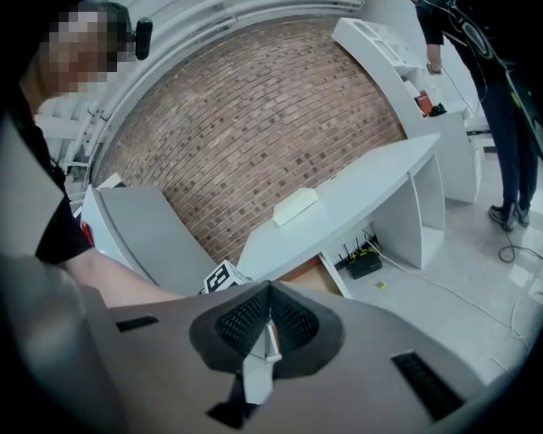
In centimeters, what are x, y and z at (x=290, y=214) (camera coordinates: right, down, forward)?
(8.1, -1.7, 61.7)

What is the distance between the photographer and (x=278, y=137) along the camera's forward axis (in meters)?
0.82

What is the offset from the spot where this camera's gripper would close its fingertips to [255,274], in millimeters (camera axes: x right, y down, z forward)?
(-53, 133, 297)

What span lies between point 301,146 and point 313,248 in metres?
0.78

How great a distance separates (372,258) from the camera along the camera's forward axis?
0.83m

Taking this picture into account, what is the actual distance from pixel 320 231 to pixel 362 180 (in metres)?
0.35

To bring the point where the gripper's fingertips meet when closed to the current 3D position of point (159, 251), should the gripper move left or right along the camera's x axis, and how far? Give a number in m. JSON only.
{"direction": "left", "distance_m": 0.627}

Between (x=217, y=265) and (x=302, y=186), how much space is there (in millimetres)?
908

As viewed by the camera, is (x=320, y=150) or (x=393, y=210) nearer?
(x=393, y=210)

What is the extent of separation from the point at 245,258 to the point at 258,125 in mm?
873

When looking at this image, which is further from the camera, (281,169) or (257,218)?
(257,218)

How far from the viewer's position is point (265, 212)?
0.94 m

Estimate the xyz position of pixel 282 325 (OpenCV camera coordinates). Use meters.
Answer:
(0.007, 0.086, 0.085)

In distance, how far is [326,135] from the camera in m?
0.82

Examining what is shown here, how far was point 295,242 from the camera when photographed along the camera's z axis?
1.400ft

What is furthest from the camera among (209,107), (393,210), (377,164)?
(209,107)

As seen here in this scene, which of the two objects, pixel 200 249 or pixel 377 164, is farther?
pixel 200 249

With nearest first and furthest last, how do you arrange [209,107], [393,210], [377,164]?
[377,164] < [393,210] < [209,107]

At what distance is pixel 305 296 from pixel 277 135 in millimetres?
975

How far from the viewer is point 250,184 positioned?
0.89 m

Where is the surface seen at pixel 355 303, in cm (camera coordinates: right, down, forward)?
(5.1, 5.3, 6.4)

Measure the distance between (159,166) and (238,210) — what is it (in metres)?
0.80

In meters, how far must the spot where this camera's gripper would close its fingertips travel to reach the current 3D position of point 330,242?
0.31

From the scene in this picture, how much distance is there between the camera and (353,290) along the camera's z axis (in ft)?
2.52

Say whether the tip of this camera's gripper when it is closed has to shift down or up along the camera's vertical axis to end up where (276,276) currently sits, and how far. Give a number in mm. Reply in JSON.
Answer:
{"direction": "down", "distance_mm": 131}

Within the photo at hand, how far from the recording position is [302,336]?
0.204 ft

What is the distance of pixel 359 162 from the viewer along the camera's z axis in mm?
761
